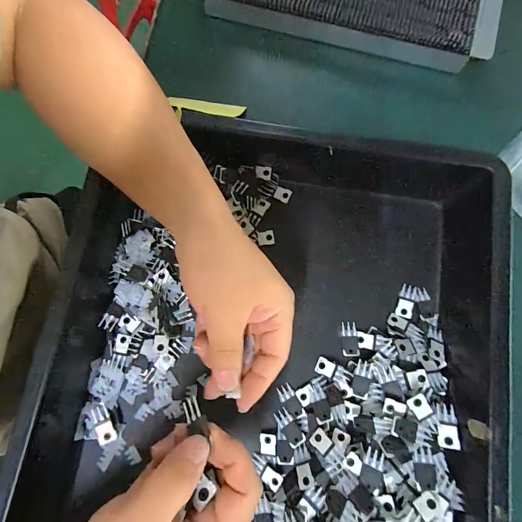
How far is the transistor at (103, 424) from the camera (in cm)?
28.2
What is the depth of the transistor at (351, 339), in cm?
30.3
